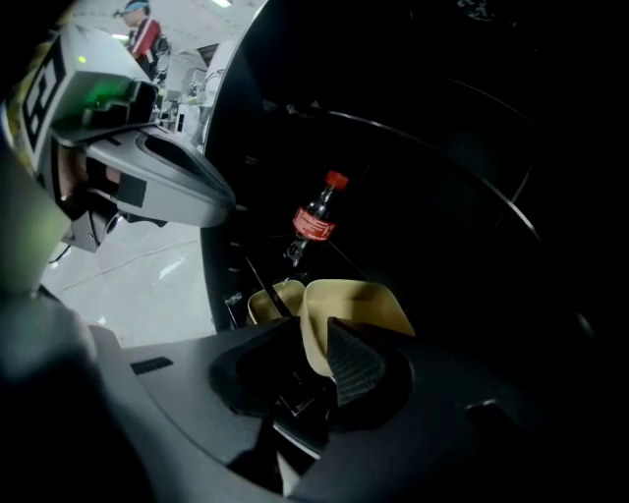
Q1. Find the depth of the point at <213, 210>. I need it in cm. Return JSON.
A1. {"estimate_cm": 8.1}

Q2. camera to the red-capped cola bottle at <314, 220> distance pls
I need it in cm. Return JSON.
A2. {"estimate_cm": 18.6}

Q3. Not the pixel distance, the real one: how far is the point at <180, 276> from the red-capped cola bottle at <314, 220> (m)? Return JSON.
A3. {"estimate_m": 0.682}

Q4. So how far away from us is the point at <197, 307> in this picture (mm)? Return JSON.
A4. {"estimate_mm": 463}

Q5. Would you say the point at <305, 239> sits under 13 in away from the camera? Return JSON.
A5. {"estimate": true}

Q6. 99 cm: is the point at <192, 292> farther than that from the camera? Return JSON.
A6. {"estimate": false}

